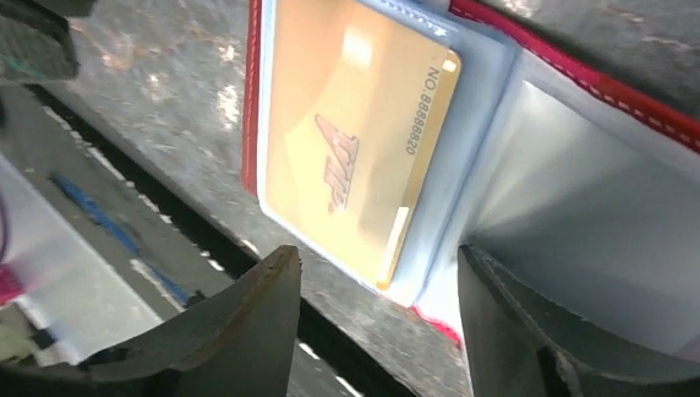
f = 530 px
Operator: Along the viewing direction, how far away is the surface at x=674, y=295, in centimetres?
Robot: 11.1 centimetres
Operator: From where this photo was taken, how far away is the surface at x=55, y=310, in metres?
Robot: 0.634 metres
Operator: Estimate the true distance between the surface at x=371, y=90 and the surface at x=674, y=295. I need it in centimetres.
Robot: 8.4 centimetres
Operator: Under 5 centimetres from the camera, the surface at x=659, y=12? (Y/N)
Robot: N
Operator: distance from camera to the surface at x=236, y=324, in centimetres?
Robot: 8.9 centimetres
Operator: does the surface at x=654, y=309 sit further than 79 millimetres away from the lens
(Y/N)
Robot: Y
